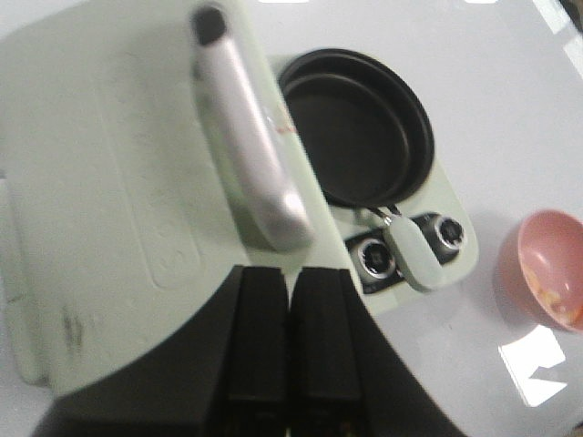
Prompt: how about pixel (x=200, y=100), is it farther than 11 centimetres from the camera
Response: yes

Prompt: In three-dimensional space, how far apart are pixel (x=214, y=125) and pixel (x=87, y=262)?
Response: around 10.1 centimetres

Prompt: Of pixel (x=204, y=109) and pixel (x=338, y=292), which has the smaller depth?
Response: pixel (x=338, y=292)

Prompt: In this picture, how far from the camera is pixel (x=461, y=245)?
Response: around 39.4 centimetres

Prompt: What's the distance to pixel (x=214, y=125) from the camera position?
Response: around 25.3 centimetres

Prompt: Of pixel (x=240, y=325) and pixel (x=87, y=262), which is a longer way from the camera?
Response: pixel (x=87, y=262)

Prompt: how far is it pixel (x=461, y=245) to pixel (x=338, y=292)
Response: around 32.3 centimetres

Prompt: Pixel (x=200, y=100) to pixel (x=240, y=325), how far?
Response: around 19.1 centimetres

